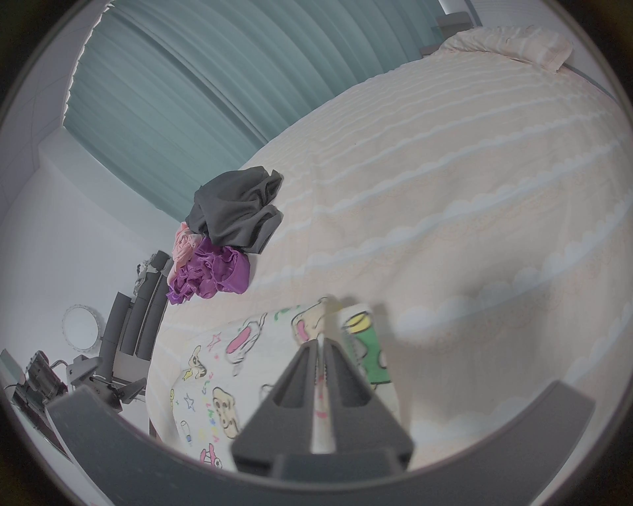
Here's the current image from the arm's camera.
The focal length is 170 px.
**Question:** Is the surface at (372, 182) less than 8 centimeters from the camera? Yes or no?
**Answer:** no

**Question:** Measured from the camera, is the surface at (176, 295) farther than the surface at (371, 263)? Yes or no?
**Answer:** yes

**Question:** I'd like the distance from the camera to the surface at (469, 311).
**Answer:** 8.5 centimeters

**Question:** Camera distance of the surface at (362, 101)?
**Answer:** 42.9 centimeters

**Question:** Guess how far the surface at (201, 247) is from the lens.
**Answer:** 31.8 centimeters

